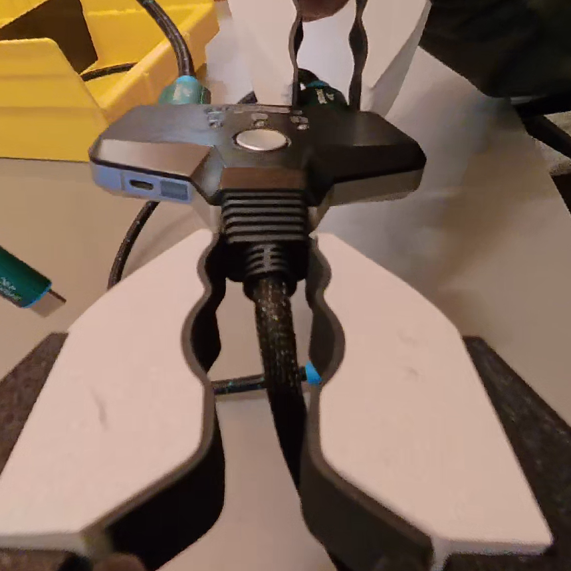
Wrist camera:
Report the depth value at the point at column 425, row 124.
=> Maybe 0.393 metres.
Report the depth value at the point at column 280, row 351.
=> Maybe 0.111 metres.
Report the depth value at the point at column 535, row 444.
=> Maybe 0.076 metres.
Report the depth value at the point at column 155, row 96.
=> Maybe 0.440 metres.
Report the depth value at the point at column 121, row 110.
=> Maybe 0.402 metres.
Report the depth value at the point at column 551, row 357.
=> Maybe 0.242 metres.
